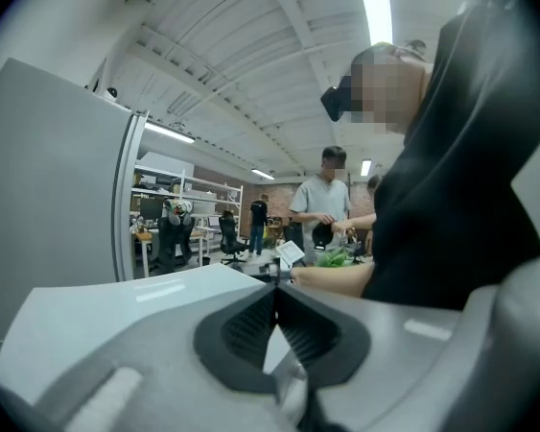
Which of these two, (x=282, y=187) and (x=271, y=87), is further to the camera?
(x=282, y=187)

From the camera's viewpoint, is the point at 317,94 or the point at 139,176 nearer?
the point at 317,94

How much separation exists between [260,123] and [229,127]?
623 mm

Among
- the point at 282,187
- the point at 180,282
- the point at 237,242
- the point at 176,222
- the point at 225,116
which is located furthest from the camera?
the point at 282,187

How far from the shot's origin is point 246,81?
1.45 m

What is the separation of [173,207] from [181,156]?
2175 mm

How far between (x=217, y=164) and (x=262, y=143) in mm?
1628

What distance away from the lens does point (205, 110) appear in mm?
1991

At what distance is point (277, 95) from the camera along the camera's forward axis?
170.0 cm

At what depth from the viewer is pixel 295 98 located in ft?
5.68

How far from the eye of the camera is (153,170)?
213.4 cm

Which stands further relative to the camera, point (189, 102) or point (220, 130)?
point (220, 130)

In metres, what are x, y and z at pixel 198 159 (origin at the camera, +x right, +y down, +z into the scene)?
(-1.823, -1.427, 3.305)

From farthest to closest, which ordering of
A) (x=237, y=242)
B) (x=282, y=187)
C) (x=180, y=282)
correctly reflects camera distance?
(x=282, y=187)
(x=237, y=242)
(x=180, y=282)

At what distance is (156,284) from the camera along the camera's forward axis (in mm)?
227

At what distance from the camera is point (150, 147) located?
2.32 m

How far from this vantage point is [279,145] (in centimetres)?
329.7

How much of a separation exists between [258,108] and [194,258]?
282.1cm

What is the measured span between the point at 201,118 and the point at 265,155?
1988 millimetres

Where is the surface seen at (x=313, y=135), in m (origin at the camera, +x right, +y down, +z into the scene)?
(0.904, -1.669, 2.726)

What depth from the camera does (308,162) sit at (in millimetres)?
4246

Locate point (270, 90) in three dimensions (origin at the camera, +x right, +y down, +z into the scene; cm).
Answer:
(1.9, -171.7, 161.3)

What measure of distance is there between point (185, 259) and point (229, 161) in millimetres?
3152
